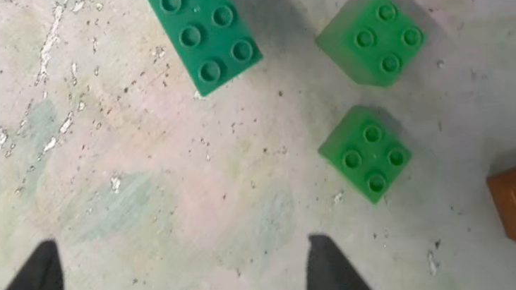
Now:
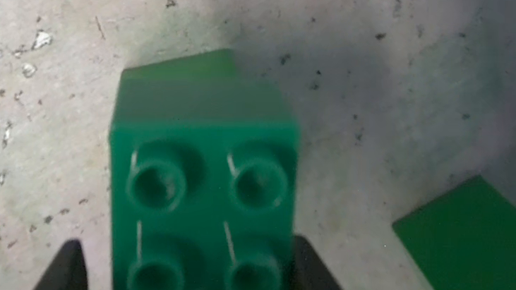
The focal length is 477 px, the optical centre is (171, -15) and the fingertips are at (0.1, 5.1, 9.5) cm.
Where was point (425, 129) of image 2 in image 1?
out of view
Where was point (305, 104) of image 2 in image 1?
out of view
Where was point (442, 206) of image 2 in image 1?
[336, 19]
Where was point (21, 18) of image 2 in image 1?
out of view
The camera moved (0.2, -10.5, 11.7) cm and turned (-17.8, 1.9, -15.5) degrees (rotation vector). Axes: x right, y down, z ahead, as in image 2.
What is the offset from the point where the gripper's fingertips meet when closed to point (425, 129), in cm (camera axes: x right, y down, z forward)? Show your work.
Same point in image 1: out of view, so can't triangulate
Depth ~ 14.5 cm
Right of the camera ~ 7.7 cm
Down from the camera ~ 4.1 cm
From the fingertips = (right, down, depth) - fingertips = (7.7, 4.1, 14.5) - (0.1, 5.1, 9.5) = (7.6, -1.0, 5.0) cm
Between the fingers? no
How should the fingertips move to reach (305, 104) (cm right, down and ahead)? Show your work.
Same point in image 1: out of view, so can't triangulate
Depth ~ 14.2 cm
Right of the camera ~ 4.0 cm
Down from the camera ~ 3.3 cm
From the fingertips = (right, down, depth) - fingertips = (4.0, 3.3, 14.2) - (0.1, 5.1, 9.5) = (3.9, -1.8, 4.7) cm
Between the fingers? no
